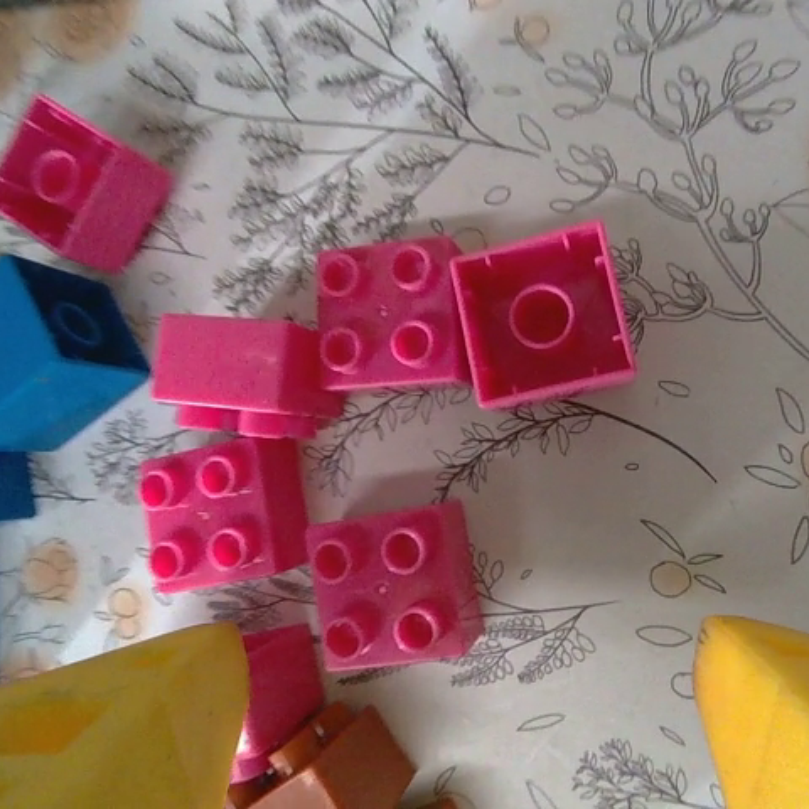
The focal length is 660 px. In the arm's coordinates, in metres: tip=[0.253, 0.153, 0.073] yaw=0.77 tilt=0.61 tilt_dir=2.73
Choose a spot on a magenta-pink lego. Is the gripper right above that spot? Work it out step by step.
Magenta-pink lego: pixel (75, 186)
Where the gripper would land: (535, 590)
Gap right in the image: about -0.108 m
Gap up in the image: about 0.099 m
Image right, in the arm's axes = (cos(yaw), sin(yaw)) = (cos(0.77), sin(0.77)) = (0.718, 0.696)
Image up, in the arm's axes = (-sin(yaw), cos(yaw)) = (-0.696, 0.718)
Move = gap right * image right + gap up * image up = -0.108 * (0.718, 0.696) + 0.099 * (-0.696, 0.718) = (-0.146, -0.004) m
New position = tip + move = (0.253, 0.153) + (-0.146, -0.004) = (0.107, 0.149) m
Length of the move = sqrt((-0.146)^2 + (-0.004)^2) = 0.146 m
Lined up (within 0.02 m)? 0.146 >= 0.02, so no
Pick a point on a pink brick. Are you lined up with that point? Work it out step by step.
Pink brick: pixel (393, 573)
Where the gripper would land: (535, 590)
Gap right in the image: about -0.027 m
Gap up in the image: about 0.007 m
Image right, in the arm's axes = (cos(yaw), sin(yaw)) = (cos(0.77), sin(0.77)) = (0.718, 0.696)
Image up, in the arm's axes = (-sin(yaw), cos(yaw)) = (-0.696, 0.718)
Move = gap right * image right + gap up * image up = -0.027 * (0.718, 0.696) + 0.007 * (-0.696, 0.718) = (-0.024, -0.014) m
New position = tip + move = (0.253, 0.153) + (-0.024, -0.014) = (0.229, 0.139) m
Length of the move = sqrt((-0.024)^2 + (-0.014)^2) = 0.028 m
Lined up (within 0.02 m)? 0.028 >= 0.02, so no
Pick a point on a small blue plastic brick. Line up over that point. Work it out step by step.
Small blue plastic brick: pixel (29, 354)
Where the gripper would land: (535, 590)
Gap right in the image: about -0.109 m
Gap up in the image: about 0.056 m
Image right, in the arm's axes = (cos(yaw), sin(yaw)) = (cos(0.77), sin(0.77)) = (0.718, 0.696)
Image up, in the arm's axes = (-sin(yaw), cos(yaw)) = (-0.696, 0.718)
Move = gap right * image right + gap up * image up = -0.109 * (0.718, 0.696) + 0.056 * (-0.696, 0.718) = (-0.117, -0.036) m
New position = tip + move = (0.253, 0.153) + (-0.117, -0.036) = (0.136, 0.117) m
Length of the move = sqrt((-0.117)^2 + (-0.036)^2) = 0.122 m
Lined up already (within 0.02 m)? 0.122 >= 0.02, so no
